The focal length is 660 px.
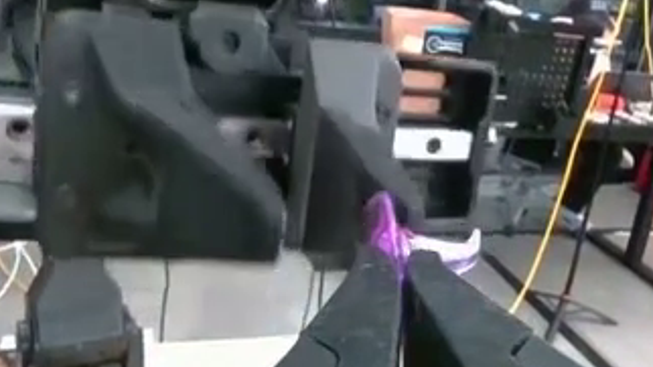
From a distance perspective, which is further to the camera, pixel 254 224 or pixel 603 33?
pixel 603 33

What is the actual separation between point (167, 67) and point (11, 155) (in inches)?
1.88

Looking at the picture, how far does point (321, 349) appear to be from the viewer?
7.0 centimetres

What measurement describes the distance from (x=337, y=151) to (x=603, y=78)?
247.4cm

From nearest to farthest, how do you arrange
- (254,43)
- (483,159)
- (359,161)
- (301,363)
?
(301,363) < (359,161) < (254,43) < (483,159)

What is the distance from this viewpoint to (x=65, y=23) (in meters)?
0.149

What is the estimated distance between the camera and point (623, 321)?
2678 millimetres

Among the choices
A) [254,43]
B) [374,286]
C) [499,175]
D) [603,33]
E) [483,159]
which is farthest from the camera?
[499,175]

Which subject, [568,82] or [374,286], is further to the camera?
[568,82]

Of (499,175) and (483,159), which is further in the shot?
(499,175)

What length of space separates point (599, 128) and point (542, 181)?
36.00 inches

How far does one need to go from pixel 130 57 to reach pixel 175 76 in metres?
0.011

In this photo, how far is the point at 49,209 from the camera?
15.6cm

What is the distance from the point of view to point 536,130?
7.737 feet

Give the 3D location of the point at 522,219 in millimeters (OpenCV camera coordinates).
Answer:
(1031, 190, 3429)

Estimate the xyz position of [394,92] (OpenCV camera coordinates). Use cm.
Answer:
(2.1, -2.7, 19.6)

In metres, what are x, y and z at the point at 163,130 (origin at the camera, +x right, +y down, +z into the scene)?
(-0.034, -0.011, 0.137)

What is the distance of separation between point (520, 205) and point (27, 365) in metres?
3.165

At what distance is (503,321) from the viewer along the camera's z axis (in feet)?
0.252

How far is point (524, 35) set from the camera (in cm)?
218.4

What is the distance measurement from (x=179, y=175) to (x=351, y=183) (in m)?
0.037

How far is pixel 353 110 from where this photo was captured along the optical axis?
0.174 m

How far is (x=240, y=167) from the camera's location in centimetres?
12.9
